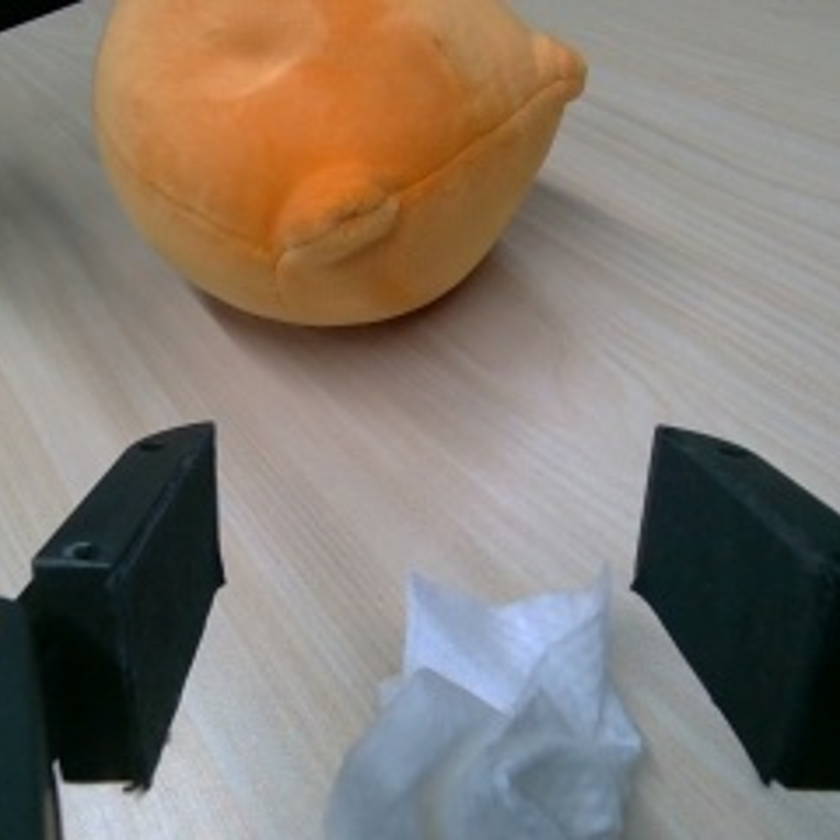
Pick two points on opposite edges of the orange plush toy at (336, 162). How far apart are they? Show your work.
True size ≈ 12.2 cm
Edges: (106, 162), (540, 162)
Apparent size = 540 - 106 = 434 px
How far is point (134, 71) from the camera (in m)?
0.202
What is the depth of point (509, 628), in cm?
16.5
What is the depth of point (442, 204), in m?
0.198
